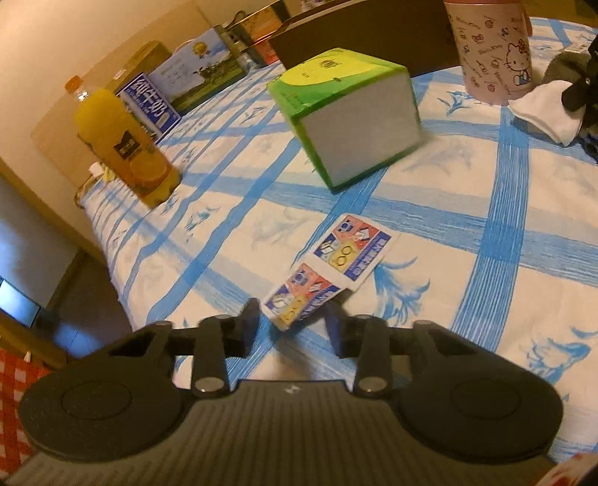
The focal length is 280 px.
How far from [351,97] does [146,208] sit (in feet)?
1.334

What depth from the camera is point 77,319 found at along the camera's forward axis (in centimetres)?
166.9

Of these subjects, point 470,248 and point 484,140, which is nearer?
point 470,248

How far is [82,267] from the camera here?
2.116 meters

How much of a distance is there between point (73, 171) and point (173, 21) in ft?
3.699

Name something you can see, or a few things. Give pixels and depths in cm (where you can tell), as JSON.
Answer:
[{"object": "orange juice bottle", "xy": [123, 146], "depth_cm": 36.1}, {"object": "grey cloth", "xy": [564, 65]}, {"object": "green tissue pack", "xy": [348, 112], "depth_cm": 18.6}, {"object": "white cloth", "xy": [542, 112]}, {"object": "pink Hello Kitty canister", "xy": [493, 49], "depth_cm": 15.8}]

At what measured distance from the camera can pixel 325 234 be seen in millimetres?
207

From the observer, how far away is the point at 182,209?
361 millimetres

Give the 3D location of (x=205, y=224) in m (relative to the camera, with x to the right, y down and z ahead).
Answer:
(-0.098, -0.014, 0.305)

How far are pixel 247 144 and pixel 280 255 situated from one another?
0.758ft

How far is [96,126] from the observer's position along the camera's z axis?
32.7 cm

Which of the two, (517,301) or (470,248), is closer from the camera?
(517,301)

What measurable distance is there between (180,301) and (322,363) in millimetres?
155

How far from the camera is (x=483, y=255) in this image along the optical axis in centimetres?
13.7

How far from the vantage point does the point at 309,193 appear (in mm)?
249

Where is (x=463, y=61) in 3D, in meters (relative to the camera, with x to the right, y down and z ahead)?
(0.177, -0.181, 0.205)

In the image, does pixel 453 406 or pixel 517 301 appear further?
pixel 517 301

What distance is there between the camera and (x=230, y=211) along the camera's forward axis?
11.66 inches
